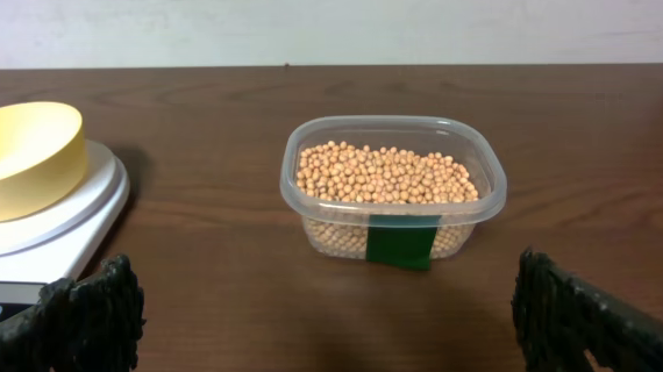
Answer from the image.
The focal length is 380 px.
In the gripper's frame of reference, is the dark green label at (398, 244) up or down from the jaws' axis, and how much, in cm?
Move 10 cm down.
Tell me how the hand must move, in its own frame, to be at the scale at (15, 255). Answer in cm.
Go 23 cm to the left, 11 cm down and 15 cm forward.
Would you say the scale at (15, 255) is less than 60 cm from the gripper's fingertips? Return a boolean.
True
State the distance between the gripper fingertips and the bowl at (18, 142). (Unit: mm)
Around 361 mm to the bowl at (18, 142).
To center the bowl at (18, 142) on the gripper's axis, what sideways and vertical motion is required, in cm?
To line the gripper up with the bowl at (18, 142) in its own frame, it should move 27 cm to the left and 5 cm down.
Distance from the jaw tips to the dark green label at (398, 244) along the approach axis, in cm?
Approx. 15 cm.
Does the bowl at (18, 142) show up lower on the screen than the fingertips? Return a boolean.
False.
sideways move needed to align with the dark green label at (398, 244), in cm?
6 cm to the right.
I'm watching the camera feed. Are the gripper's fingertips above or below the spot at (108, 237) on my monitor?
In the photo, the gripper's fingertips are below the spot at (108, 237).
